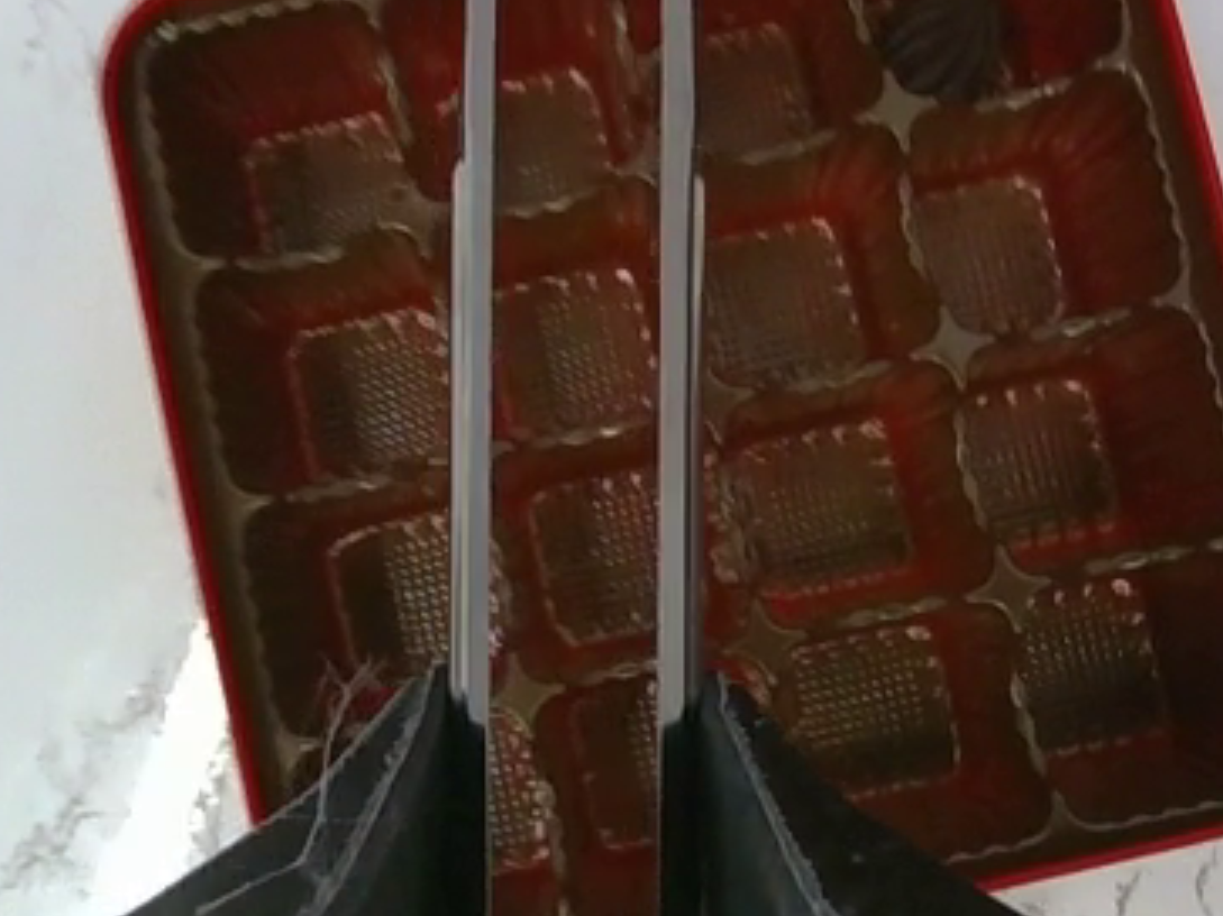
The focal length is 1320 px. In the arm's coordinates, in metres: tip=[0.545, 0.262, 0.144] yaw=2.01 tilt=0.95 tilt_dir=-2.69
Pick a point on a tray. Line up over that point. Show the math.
Tray: pixel (1019, 591)
Going straight down, the gripper lands at: (589, 680)
Offset right in the image ≈ 0.074 m
Offset up in the image ≈ 0.015 m
Image right, in the arm's axes = (cos(yaw), sin(yaw)) = (cos(2.01), sin(2.01)) = (-0.425, 0.905)
Image up, in the arm's axes = (-sin(yaw), cos(yaw)) = (-0.905, -0.425)
Move = offset right · image right + offset up · image up = 0.074 · (-0.425, 0.905) + 0.015 · (-0.905, -0.425) = (-0.045, 0.061) m
Goal = tip + move = (0.545, 0.262) + (-0.045, 0.061) = (0.500, 0.323) m
Length of the move = √((-0.045)² + 0.061²) = 0.076 m
Lined up to begin with (within 0.02 m)? 0.076 ≥ 0.02, so no
